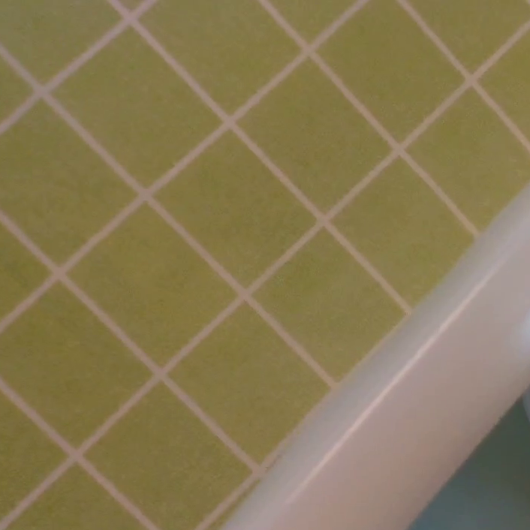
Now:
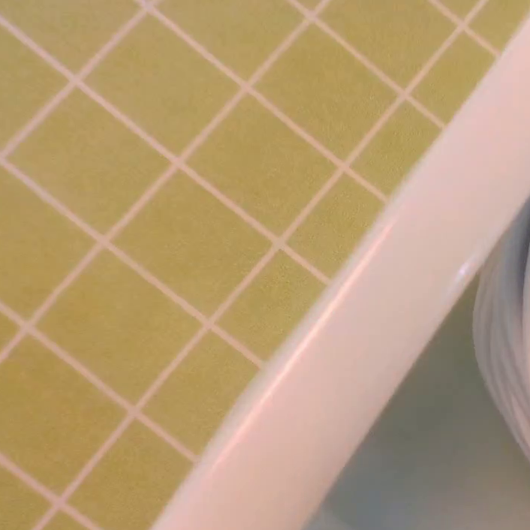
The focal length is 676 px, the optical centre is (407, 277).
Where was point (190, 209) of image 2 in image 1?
[237, 172]
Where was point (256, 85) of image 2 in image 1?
[318, 50]
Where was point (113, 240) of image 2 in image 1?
[155, 195]
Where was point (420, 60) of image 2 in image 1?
[492, 45]
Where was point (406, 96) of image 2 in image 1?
[473, 82]
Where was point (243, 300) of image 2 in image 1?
[281, 274]
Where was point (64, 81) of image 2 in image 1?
[118, 17]
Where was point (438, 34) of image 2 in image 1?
[515, 18]
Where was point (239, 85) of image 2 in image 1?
[301, 48]
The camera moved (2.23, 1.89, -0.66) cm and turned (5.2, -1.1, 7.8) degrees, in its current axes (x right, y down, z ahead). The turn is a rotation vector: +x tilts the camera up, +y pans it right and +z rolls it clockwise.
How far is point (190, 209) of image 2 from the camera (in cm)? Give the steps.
Match in image 1: (237, 172)
Lens distortion: small
With the camera's turn undone = (237, 172) rotated by (-5.2, 1.1, -7.8) degrees = (244, 257)
Parallax in x = 244 − 190 = 54 px
Pixels from centre = 244 − 407 = -163 px
Depth = (focal length × move right − pixels from centre × move ahead) ÷ parallax = (676 × 2.23 − (-163) × (-0.66)) ÷ 54 = (1507.48 − 107.58) ÷ 54 = 1399.9 ÷ 54 = 25.9 cm
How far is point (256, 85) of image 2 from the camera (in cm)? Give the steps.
Match in image 1: (318, 50)
Lens distortion: small
With the camera's turn undone = (318, 50) rotated by (-5.2, 1.1, -7.8) degrees = (308, 130)
Parallax in x = 308 − 256 = 52 px
Pixels from centre = 308 − 407 = -99 px
Depth = (focal length × move right − pixels from centre × move ahead) ÷ parallax = (676 × 2.23 − (-99) × (-0.66)) ÷ 52 = (1507.48 − 65.34) ÷ 52 = 1442.14 ÷ 52 = 27.7 cm
